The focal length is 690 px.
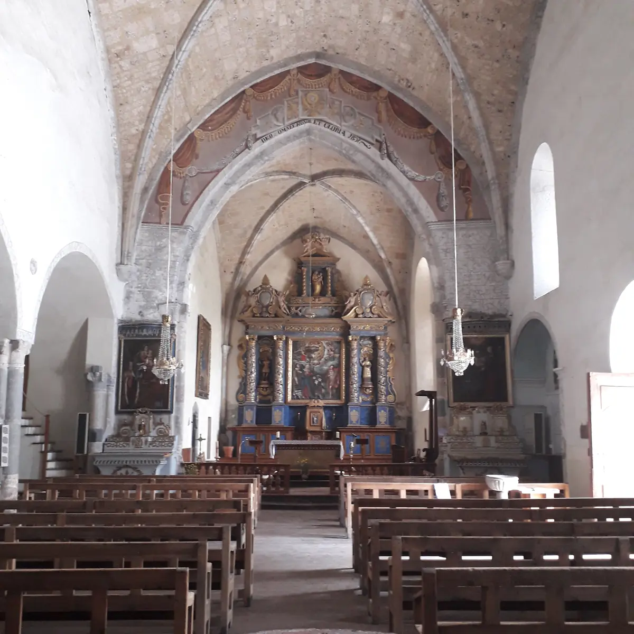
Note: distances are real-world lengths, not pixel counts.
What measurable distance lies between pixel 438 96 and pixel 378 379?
10.5 metres

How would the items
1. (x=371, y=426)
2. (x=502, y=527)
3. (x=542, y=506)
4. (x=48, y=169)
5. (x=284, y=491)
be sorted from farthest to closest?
(x=371, y=426), (x=284, y=491), (x=48, y=169), (x=542, y=506), (x=502, y=527)

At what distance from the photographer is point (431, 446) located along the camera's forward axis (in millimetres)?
17438

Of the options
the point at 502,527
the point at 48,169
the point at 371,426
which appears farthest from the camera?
the point at 371,426

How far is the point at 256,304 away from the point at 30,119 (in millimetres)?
13833

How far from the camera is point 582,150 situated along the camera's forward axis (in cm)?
1070

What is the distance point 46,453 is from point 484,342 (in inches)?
368

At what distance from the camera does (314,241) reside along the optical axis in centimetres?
2380

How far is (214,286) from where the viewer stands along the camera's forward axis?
854 inches

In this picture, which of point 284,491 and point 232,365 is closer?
point 284,491

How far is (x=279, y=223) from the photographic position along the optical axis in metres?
23.1

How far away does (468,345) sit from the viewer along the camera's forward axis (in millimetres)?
15000

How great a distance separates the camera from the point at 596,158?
33.2ft

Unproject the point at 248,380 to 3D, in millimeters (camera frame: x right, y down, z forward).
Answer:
(-2320, 2140, 23266)

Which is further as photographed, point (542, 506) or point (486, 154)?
point (486, 154)

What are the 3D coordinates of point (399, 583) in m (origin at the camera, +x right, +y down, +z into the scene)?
(0.49, 1.60, 4.12)

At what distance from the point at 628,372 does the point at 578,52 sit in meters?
5.18

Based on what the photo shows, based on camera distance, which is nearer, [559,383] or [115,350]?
[559,383]

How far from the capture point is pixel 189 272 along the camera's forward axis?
15.9 metres

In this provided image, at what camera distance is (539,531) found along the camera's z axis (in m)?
4.72

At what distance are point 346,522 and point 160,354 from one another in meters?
5.34

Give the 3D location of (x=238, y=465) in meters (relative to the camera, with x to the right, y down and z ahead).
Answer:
(-1.66, 3.16, 14.56)

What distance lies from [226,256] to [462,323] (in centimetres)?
986
